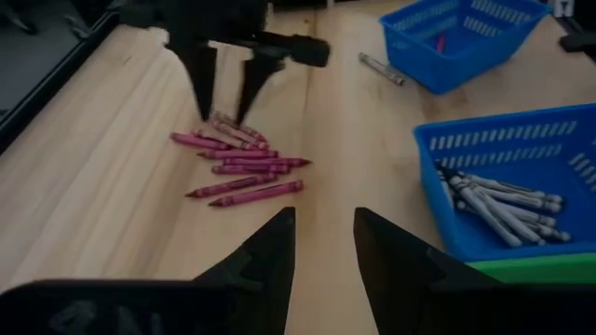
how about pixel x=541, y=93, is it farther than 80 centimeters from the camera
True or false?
false
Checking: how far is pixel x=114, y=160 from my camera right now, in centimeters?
around 34.7 centimeters
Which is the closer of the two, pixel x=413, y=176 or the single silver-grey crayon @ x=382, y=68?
pixel x=413, y=176
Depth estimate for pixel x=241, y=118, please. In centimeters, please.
around 29.5 centimeters
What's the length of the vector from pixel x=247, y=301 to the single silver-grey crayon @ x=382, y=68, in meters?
around 0.386 meters
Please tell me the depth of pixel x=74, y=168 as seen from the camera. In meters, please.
around 0.346 meters
